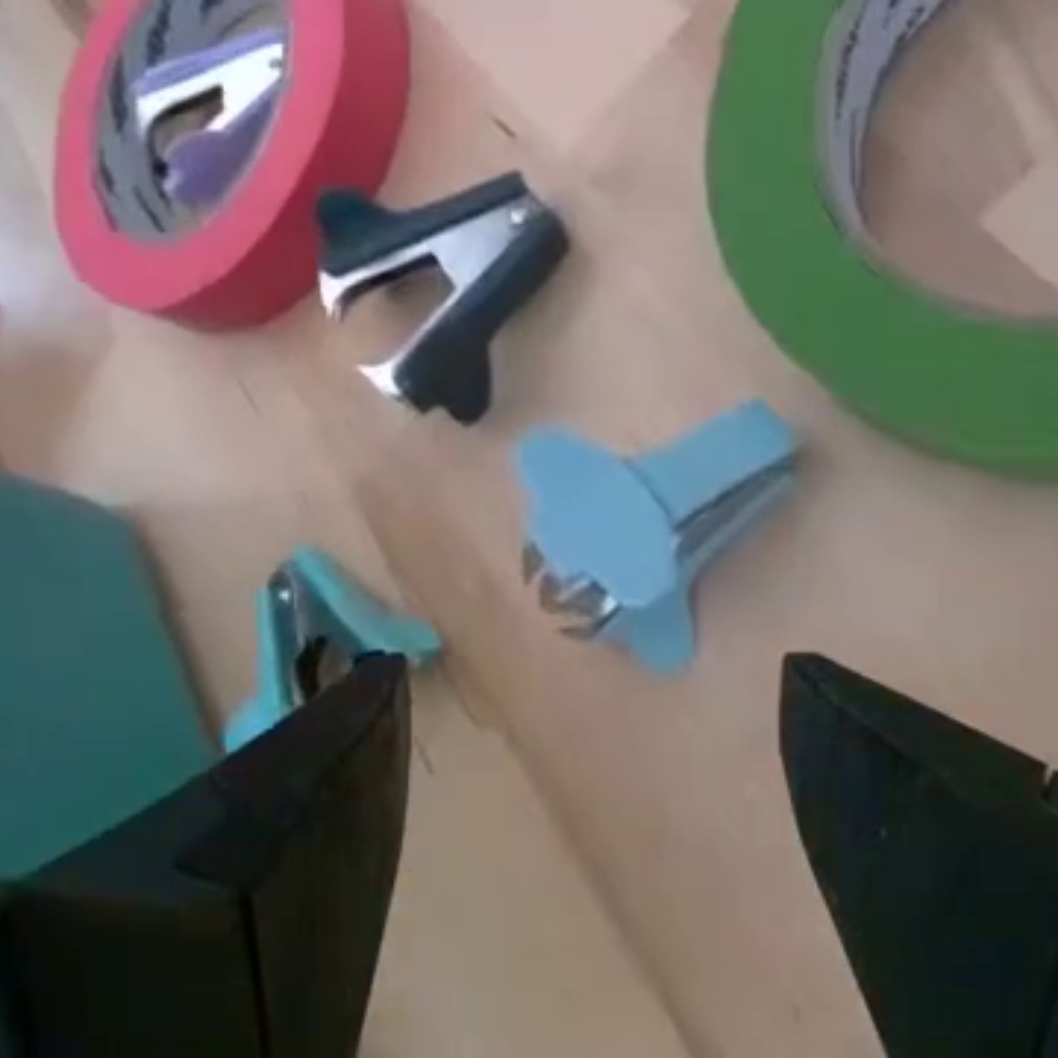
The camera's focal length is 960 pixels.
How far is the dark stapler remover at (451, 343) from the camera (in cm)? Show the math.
Actual size ~ 4.9 cm
Edge pixels: (437, 202), (459, 421)
Size in pixels = sqrt((459 - 437)**2 + (421 - 202)**2) = 220 px
Distance from the camera = focal length * actual size / size in pixels = 960 * 4.9 / 220 = 21.4 cm
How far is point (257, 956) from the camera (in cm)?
6.0
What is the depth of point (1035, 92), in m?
0.167
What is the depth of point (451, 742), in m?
0.218
